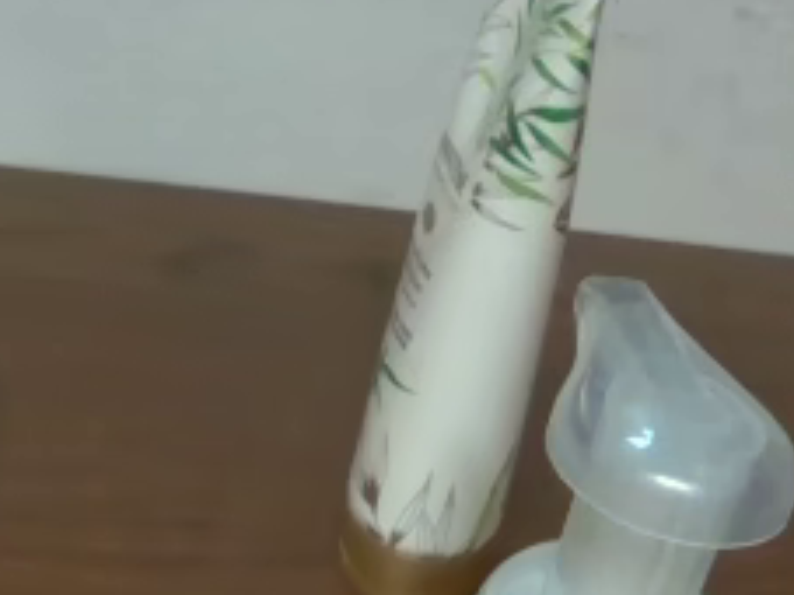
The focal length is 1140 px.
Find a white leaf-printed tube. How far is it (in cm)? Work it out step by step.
Pixel: (438, 439)
Edges: (416, 234), (555, 268)
Apparent size = √((555 − 416)² + (268 − 234)²) = 143 px
Physical size ≈ 3.8 cm
Distance from the camera = focal length × physical size ÷ apparent size = 1140 × 3.8 ÷ 143 = 30.3 cm
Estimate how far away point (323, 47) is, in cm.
57.9
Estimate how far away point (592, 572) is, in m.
0.164
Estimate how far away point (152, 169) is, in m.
0.612
